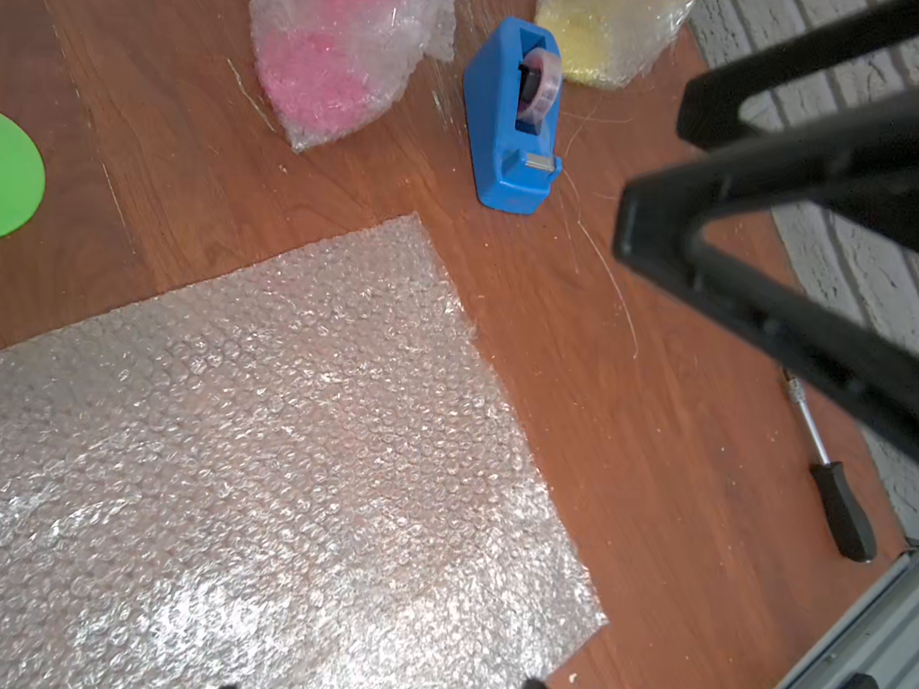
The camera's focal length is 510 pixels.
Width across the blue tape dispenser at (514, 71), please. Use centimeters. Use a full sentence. The span of the blue tape dispenser at (514, 71) from edge to edge is 6.5 centimeters.
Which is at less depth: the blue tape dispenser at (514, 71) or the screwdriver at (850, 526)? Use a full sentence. Checking the blue tape dispenser at (514, 71) against the screwdriver at (850, 526), the one with less depth is the blue tape dispenser.
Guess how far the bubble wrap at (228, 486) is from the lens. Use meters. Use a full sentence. The distance between the lens and the bubble wrap at (228, 486) is 0.277 meters.
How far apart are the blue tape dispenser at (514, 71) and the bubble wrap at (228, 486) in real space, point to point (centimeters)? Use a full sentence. From the blue tape dispenser at (514, 71) to the bubble wrap at (228, 486) it is 31.5 centimeters.
